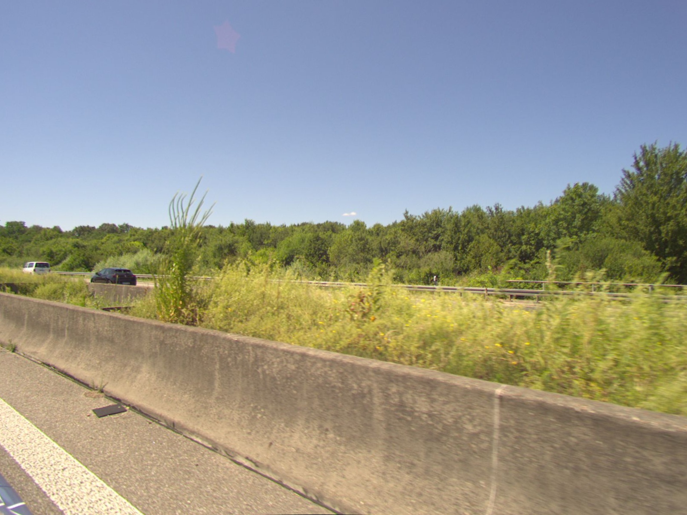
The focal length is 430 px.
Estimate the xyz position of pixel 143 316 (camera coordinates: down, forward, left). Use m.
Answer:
(1.47, 10.78, 5.16)

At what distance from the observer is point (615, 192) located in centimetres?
3515

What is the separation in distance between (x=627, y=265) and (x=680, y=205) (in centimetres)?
1344

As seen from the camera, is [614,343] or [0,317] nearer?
[614,343]

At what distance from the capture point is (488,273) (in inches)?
1009

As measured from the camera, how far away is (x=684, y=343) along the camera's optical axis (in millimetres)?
2357

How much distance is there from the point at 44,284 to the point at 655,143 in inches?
1591

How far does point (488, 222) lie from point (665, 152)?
18.7 meters

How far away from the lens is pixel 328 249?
60.5 m

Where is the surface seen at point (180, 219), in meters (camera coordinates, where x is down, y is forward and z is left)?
(-0.40, 4.63, 1.81)

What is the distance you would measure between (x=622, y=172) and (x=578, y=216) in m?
4.58

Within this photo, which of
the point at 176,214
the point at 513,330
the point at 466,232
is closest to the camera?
the point at 513,330

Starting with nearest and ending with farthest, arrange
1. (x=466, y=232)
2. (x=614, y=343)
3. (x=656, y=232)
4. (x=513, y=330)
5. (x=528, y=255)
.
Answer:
1. (x=614, y=343)
2. (x=513, y=330)
3. (x=656, y=232)
4. (x=466, y=232)
5. (x=528, y=255)

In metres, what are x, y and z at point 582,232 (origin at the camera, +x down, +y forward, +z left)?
(-2.00, 37.00, -19.88)

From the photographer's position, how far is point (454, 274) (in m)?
28.4

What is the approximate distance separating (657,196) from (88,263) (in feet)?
237

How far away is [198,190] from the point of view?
14.7ft

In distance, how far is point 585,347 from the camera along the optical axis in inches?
115

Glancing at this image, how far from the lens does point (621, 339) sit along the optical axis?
8.14 feet

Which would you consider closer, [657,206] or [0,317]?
[0,317]

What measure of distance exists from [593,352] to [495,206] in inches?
2056

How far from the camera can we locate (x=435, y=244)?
45.8 metres

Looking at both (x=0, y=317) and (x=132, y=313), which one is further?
(x=132, y=313)
